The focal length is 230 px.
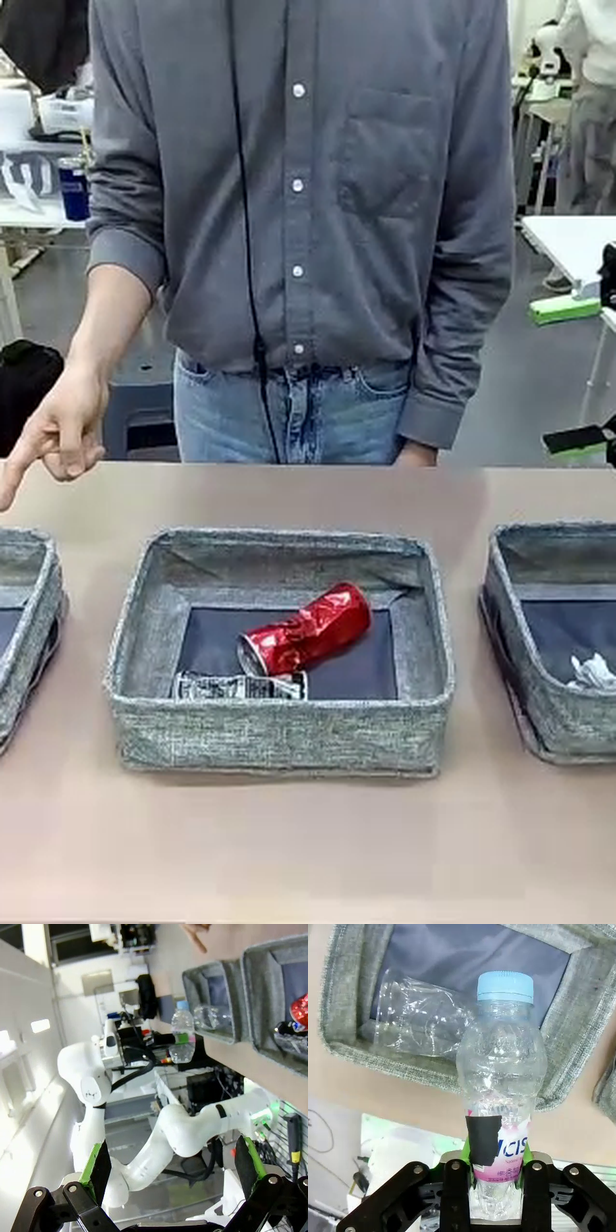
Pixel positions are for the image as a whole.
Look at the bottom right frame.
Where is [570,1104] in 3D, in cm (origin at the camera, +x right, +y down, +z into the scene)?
(16.5, 4.1, 32.8)

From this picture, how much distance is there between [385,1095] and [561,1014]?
0.263m

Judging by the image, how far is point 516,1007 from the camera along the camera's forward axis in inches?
4.29

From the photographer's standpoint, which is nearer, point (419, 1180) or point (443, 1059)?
point (419, 1180)

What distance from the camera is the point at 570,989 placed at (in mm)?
250

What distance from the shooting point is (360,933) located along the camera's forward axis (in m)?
0.194

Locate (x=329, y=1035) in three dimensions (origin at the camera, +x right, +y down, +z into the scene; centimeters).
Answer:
(-14.5, -4.6, 22.5)

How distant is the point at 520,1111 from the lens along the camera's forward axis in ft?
0.351

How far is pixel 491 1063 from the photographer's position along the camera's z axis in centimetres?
10.4

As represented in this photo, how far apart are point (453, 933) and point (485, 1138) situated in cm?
23.1

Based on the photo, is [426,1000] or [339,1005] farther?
[426,1000]

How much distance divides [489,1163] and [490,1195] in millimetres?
26

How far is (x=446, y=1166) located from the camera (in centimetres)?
11.1

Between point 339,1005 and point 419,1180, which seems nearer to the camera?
point 419,1180

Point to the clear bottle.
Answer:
(500, 1084)

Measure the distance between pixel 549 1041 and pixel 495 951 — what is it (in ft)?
0.429

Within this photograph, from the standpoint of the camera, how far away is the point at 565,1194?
95 millimetres

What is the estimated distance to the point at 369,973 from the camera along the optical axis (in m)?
0.245
